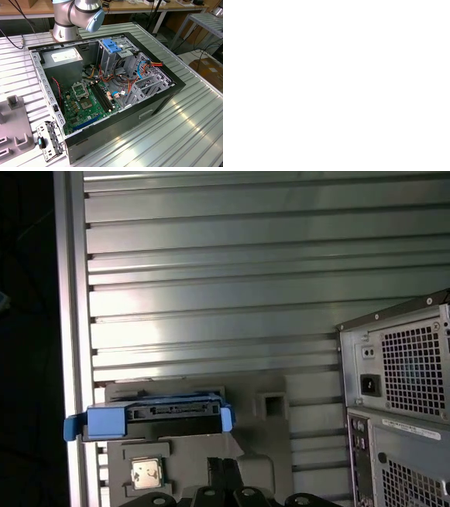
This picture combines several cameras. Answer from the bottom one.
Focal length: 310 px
The fixture plate seen at (264,437) lies at roughly 37 cm from the camera.
The straight-line distance between the fixture plate seen at (264,437) and the processor chip seen at (146,473) is 14 cm.
Measured across, the processor chip seen at (146,473) comes to 3 cm.
The z-distance from the camera to the disk seen at (152,415) is 22 cm.
